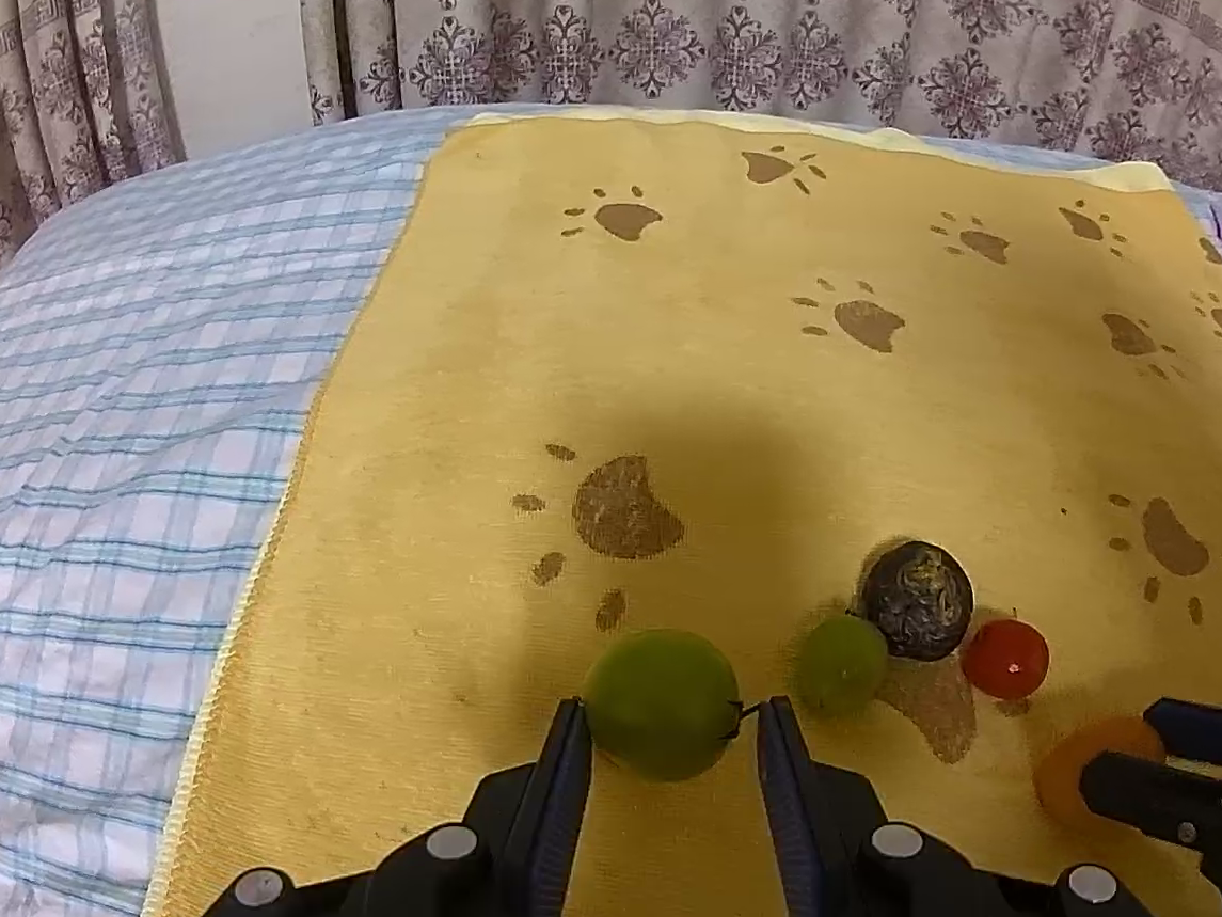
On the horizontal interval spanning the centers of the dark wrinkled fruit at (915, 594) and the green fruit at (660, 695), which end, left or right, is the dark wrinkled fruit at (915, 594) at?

right

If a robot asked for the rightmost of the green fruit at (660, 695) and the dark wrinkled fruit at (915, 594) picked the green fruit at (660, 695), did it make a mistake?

yes

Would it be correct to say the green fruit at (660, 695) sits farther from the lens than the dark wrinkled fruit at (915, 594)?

no

